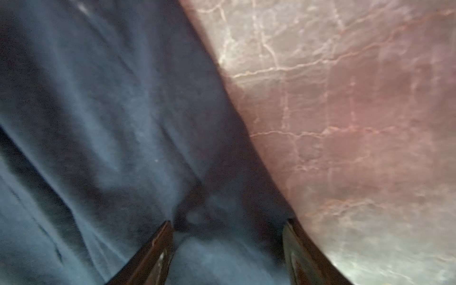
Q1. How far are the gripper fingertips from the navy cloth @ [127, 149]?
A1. 69 millimeters

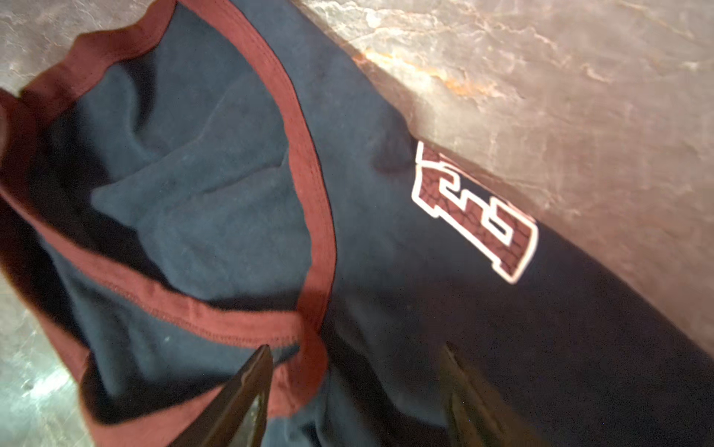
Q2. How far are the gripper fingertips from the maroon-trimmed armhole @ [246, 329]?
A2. 60 millimeters

